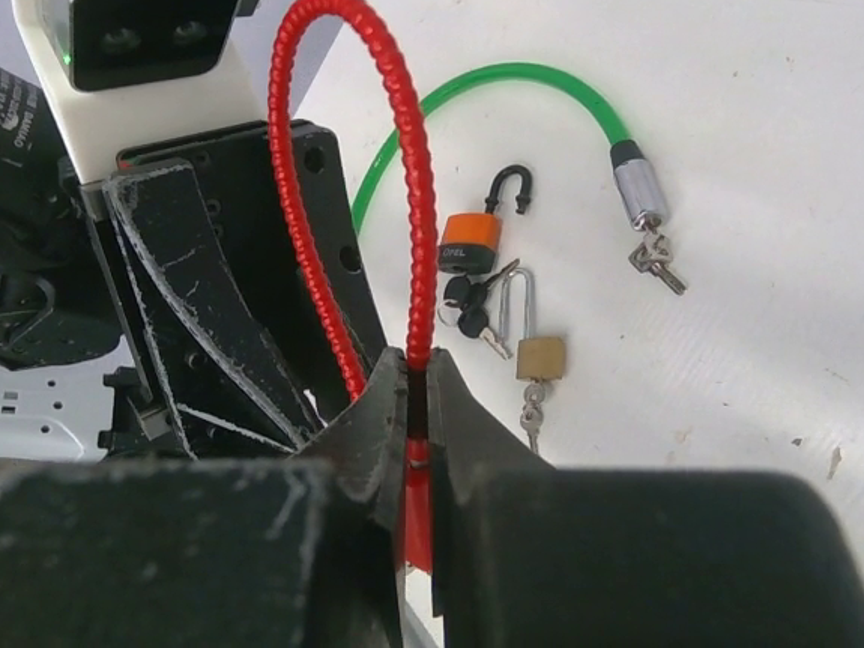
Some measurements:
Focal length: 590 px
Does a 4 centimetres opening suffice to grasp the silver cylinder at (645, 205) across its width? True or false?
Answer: true
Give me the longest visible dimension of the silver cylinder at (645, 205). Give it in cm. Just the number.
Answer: 4.3
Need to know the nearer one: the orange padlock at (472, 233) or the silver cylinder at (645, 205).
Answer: silver cylinder
